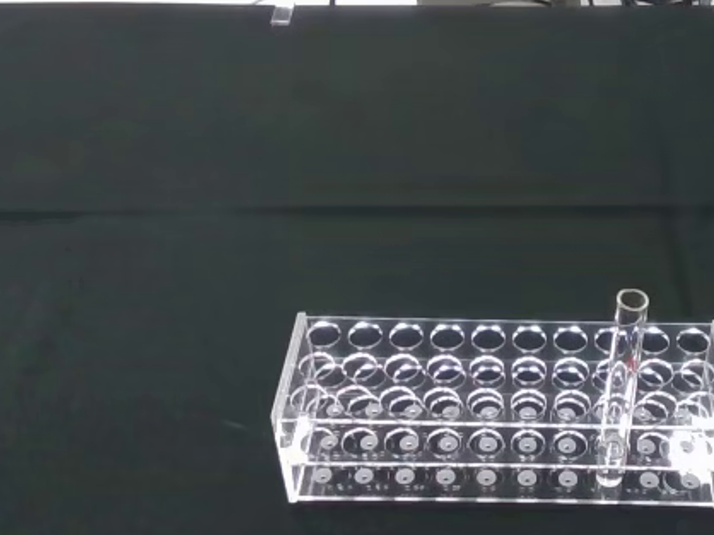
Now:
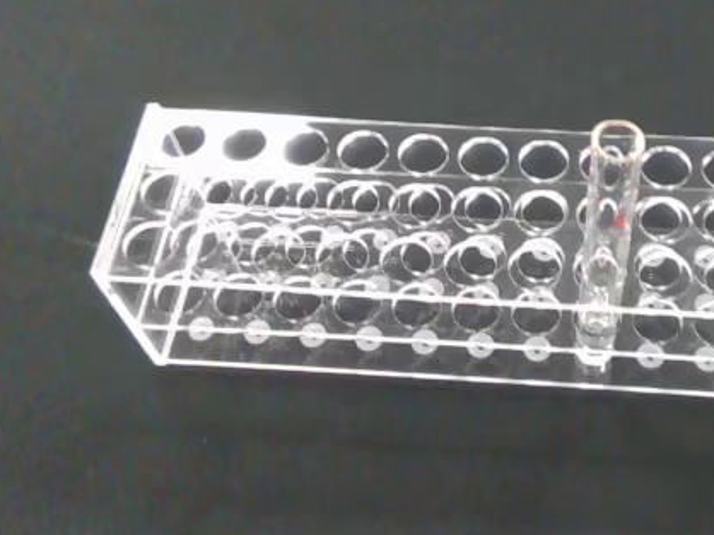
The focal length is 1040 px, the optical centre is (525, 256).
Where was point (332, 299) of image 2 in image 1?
[420, 445]
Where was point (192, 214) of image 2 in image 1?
[326, 384]
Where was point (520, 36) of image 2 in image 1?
[532, 277]
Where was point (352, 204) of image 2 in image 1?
[439, 373]
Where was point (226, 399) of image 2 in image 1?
[344, 520]
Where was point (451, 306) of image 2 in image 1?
[507, 445]
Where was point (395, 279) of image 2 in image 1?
[469, 422]
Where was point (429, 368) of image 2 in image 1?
[490, 493]
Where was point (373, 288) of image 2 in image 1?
[456, 426]
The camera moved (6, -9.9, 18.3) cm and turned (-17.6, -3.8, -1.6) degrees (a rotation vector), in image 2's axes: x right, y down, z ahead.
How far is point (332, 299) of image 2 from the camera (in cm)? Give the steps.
In image 1: (420, 445)
Lens distortion: small
Corrected for the turn = (420, 445) rotated by (17.6, 3.8, 1.6) degrees = (490, 121)
Shift in y = 121 - 299 = -178 px
Pixels from centre = 121 - 256 = -135 px
Depth = (focal length * move down - pixels from centre * move ahead) / shift = (1040 * (-9.9) - (-135) * 18.3) / (-178) = (-10296 - (-2470.5)) / (-178) = -7825.5 / (-178) = 44.0 cm
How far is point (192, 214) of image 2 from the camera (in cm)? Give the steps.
In image 1: (326, 384)
Lens distortion: small
Corrected for the turn = (326, 384) rotated by (17.6, 3.8, 1.6) degrees = (397, 57)
Shift in x = 397 - 192 = 205 px
Pixels from centre = 397 - 525 = -128 px
Depth = (focal length * move right - pixels from centre * move ahead) / shift = (1040 * 6 - (-128) * 18.3) / 205 = (6240 - (-2342.4)) / 205 = 8582.4 / 205 = 41.9 cm
